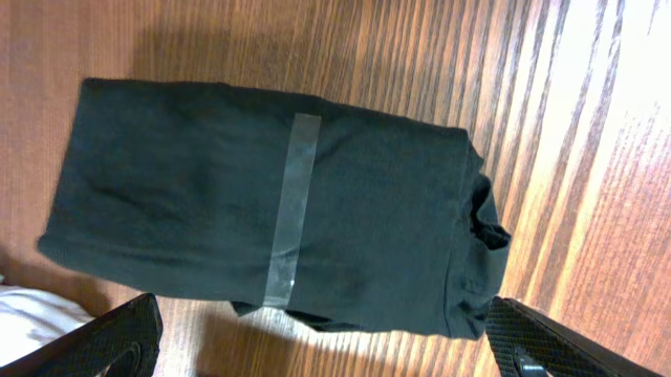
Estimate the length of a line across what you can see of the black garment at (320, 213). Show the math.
Real span ≈ 20.8 cm
Edges: (65, 158), (506, 254)
Apparent span = √((506 − 65)² + (254 − 158)²) = 451 px
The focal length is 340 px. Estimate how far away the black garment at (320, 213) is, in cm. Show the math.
Distance = focal length × real span / apparent span = 340 × 20.8 / 451 = 15.7 cm
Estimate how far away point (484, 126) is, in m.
0.19
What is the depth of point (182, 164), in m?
0.16
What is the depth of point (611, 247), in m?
0.19
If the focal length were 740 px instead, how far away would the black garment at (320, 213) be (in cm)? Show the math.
Distance = focal length × real span / apparent span = 740 × 20.8 / 451 = 34.1 cm
